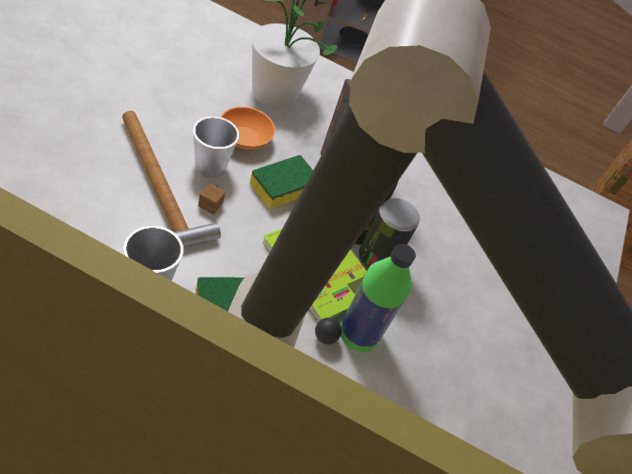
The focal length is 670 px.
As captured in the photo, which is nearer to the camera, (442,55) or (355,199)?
(442,55)

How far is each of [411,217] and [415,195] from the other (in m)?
0.219

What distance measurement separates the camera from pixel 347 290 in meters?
1.048

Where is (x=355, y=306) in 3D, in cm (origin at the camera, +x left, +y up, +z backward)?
(-5.7, -9.8, -94.9)

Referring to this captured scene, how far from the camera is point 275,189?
1.122m

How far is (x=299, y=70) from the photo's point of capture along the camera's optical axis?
1.214m

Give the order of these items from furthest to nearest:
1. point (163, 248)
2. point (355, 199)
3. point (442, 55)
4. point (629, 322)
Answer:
1. point (163, 248)
2. point (355, 199)
3. point (629, 322)
4. point (442, 55)

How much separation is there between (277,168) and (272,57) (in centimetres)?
21.2

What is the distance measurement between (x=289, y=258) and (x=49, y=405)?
0.235 m

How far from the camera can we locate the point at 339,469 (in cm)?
37.0

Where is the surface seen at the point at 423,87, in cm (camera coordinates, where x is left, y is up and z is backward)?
(-6.9, 9.5, -42.8)

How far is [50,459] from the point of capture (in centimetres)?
60.0

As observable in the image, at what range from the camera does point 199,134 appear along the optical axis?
3.701 ft

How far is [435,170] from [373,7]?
2423 mm

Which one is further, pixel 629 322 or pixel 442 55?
pixel 629 322

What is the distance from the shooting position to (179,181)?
44.32 inches

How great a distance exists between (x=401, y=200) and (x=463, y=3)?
1.990ft

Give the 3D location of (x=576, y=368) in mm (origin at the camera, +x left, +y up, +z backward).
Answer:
(-178, -90, -457)

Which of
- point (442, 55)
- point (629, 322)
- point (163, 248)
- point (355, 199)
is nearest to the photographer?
point (442, 55)

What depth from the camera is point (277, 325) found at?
0.699 m

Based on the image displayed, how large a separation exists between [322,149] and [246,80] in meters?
0.229

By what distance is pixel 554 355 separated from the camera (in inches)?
18.49
